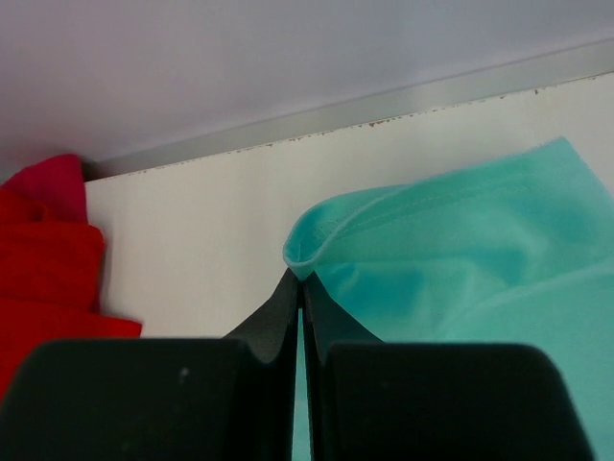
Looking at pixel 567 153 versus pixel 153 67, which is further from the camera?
pixel 153 67

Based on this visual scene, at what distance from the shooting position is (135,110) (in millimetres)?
267

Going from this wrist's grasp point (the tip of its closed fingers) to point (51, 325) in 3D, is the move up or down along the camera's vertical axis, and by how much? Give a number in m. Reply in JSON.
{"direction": "down", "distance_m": 0.041}

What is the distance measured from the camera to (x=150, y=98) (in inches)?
10.00

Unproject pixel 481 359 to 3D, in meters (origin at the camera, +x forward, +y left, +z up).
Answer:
(0.034, -0.016, -0.011)

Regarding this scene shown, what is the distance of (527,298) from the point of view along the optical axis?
17.8 cm

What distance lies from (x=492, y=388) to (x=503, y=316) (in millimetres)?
170

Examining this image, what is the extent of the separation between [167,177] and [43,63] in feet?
0.335

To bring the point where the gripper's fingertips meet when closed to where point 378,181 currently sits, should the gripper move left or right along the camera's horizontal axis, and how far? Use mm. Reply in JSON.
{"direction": "right", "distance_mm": 47}

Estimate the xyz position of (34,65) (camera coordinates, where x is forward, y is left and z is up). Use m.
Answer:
(0.218, 0.161, 0.098)

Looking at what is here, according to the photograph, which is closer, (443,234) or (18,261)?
(443,234)

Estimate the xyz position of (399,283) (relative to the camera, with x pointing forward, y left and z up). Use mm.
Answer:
(184, -45, -25)

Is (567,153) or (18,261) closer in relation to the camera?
(567,153)

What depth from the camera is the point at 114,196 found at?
30.3 cm

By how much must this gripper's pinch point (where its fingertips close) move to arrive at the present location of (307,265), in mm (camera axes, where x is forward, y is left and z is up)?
(-13, -3, 6)

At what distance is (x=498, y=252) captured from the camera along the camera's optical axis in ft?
0.602

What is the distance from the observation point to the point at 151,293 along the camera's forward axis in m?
0.270

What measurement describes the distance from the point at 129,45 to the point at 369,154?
152 millimetres

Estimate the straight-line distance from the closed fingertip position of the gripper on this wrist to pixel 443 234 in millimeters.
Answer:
84

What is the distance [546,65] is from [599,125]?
0.048 meters

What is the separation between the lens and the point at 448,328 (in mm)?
186

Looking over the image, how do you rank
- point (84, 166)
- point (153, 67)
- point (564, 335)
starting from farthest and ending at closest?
point (84, 166) > point (153, 67) > point (564, 335)

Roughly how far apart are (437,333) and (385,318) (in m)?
0.029

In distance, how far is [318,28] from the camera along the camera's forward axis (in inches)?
7.98

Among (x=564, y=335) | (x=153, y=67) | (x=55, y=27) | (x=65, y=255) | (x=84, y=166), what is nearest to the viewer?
(x=564, y=335)

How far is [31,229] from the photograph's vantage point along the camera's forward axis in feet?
0.816

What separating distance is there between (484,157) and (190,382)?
0.736ft
